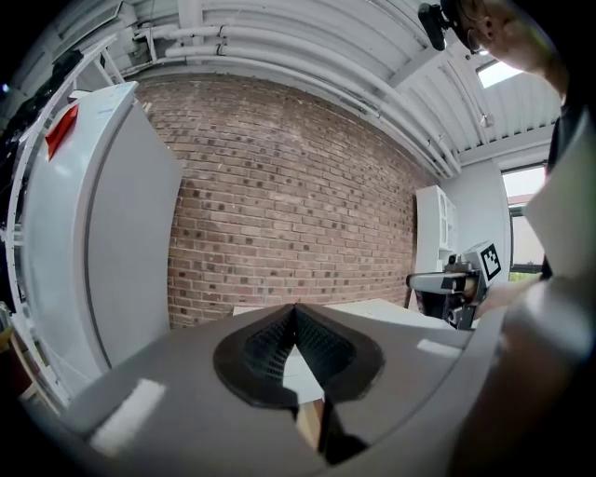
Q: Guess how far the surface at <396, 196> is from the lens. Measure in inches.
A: 49.3 inches
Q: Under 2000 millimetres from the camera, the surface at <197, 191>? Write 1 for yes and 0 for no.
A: 1
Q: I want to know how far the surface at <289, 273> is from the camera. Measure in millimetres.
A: 871 millimetres
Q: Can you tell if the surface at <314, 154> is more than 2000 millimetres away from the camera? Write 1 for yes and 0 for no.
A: 0
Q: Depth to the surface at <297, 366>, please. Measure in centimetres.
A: 34.0 centimetres
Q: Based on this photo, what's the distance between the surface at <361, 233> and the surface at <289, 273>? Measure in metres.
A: 0.662 metres
